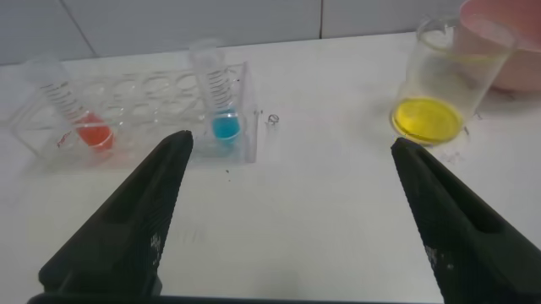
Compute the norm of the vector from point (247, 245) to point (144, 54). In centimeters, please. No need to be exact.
40
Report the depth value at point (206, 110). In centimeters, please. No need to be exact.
26
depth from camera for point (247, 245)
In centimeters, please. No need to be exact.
24
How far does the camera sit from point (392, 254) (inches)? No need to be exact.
9
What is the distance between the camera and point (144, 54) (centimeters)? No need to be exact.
48
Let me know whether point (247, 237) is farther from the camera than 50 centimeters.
no
